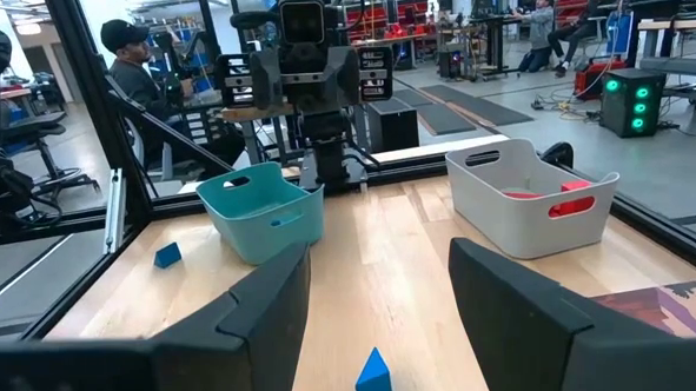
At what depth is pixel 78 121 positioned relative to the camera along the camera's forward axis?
3902 millimetres

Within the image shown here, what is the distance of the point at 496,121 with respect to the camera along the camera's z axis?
3698 millimetres

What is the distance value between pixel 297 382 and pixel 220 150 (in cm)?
186.6

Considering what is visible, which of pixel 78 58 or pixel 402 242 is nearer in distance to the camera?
pixel 402 242

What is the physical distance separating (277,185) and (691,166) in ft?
9.409

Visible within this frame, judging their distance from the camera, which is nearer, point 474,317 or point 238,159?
point 474,317

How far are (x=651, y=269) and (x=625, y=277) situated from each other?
3.2 centimetres

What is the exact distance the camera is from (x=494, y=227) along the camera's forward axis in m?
0.460

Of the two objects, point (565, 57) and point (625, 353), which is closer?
point (625, 353)

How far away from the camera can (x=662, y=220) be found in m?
0.443

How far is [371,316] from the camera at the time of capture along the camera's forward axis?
1.283ft

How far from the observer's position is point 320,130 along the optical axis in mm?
662

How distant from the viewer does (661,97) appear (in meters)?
2.867

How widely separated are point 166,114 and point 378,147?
1.283 meters

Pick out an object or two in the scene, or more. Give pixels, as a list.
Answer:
- person (128, 50)

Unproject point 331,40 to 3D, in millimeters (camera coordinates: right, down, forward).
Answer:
(-18, -167, 406)

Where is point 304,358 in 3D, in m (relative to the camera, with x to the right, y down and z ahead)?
(-0.040, 0.151, 0.354)

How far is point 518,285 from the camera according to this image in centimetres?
7.5
